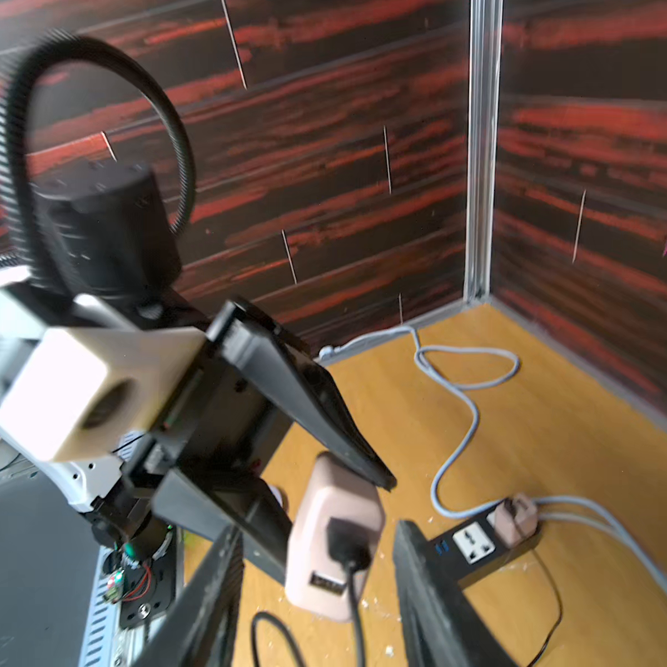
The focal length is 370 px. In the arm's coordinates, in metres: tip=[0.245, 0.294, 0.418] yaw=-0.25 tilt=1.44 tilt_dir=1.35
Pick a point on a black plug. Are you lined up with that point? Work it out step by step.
Black plug: at (346, 546)
Spot straight below the gripper: (341, 622)
Offset right in the image ≈ 0.006 m
Offset up in the image ≈ 0.015 m
Image right, in the arm's axes = (cos(yaw), sin(yaw)) = (cos(-0.25), sin(-0.25)) = (0.969, -0.247)
Image up, in the arm's axes = (-sin(yaw), cos(yaw)) = (0.247, 0.969)
Move = offset right × image right + offset up × image up = 0.006 × (0.969, -0.247) + 0.015 × (0.247, 0.969) = (0.010, 0.013) m
Goal = tip + move = (0.245, 0.294) + (0.010, 0.013) = (0.255, 0.307) m
Length of the move = √(0.010² + 0.013²) = 0.016 m
Lined up (within 0.02 m)? 0.016 < 0.02, so yes
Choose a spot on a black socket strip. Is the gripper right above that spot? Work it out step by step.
Black socket strip: at (484, 543)
Spot straight below the gripper: (341, 622)
Offset right in the image ≈ 0.126 m
Offset up in the image ≈ 0.182 m
Image right, in the arm's axes = (cos(yaw), sin(yaw)) = (cos(-0.25), sin(-0.25)) = (0.969, -0.247)
Image up, in the arm's axes = (-sin(yaw), cos(yaw)) = (0.247, 0.969)
Move = offset right × image right + offset up × image up = 0.126 × (0.969, -0.247) + 0.182 × (0.247, 0.969) = (0.167, 0.145) m
Goal = tip + move = (0.245, 0.294) + (0.167, 0.145) = (0.412, 0.439) m
Length of the move = √(0.167² + 0.145²) = 0.221 m
Lined up (within 0.02 m)? 0.221 ≥ 0.02, so no
